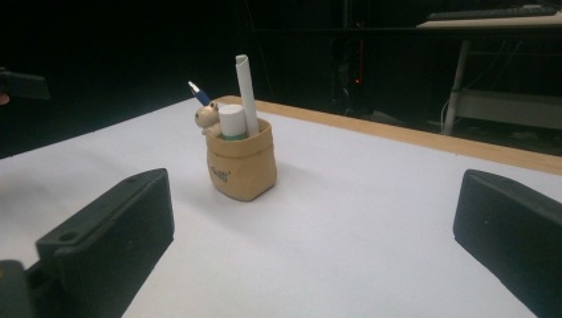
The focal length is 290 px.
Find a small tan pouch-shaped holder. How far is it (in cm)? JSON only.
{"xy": [240, 159], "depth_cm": 30.2}
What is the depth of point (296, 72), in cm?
158.9
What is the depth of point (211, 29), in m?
1.37
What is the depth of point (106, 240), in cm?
5.7
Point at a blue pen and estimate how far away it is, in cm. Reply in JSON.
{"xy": [199, 94], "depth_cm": 33.2}
